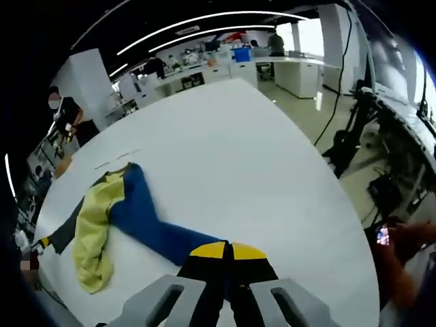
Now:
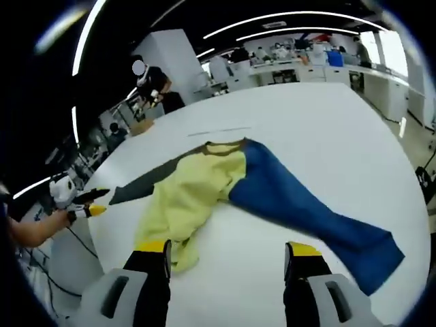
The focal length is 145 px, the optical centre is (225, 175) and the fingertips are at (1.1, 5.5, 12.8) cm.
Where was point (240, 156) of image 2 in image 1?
[120, 180]
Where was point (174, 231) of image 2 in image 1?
[89, 252]
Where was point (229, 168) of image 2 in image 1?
[112, 193]
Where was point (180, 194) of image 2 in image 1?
[83, 221]
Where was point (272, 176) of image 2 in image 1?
[142, 196]
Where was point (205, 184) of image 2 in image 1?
[95, 209]
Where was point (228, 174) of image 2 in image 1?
[112, 198]
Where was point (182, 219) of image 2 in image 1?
[92, 240]
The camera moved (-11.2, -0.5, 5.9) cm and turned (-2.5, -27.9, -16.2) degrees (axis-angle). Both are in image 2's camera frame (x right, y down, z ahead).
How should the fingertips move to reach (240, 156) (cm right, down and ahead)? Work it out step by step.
In image 1: (120, 180)
Lens distortion: too large to triangulate
Depth by eye ≈ 28.7 cm
Right of the camera ≈ 3.1 cm
Down from the camera ≈ -3.9 cm
From the fingertips = (right, down, depth) - fingertips = (3.1, -3.9, 28.7) - (1.1, 5.5, 12.8) = (2.0, -9.4, 15.9) cm
Is that point where the fingertips would close? no
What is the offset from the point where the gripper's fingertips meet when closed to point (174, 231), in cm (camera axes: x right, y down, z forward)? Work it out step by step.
In image 1: (89, 252)
Lens distortion: too large to triangulate
Depth by eye ≈ 19.6 cm
Right of the camera ≈ -7.7 cm
Down from the camera ≈ 8.5 cm
From the fingertips = (right, down, depth) - fingertips = (-7.7, 8.5, 19.6) - (1.1, 5.5, 12.8) = (-8.8, 3.0, 6.8) cm
Is that point where the fingertips would close? no
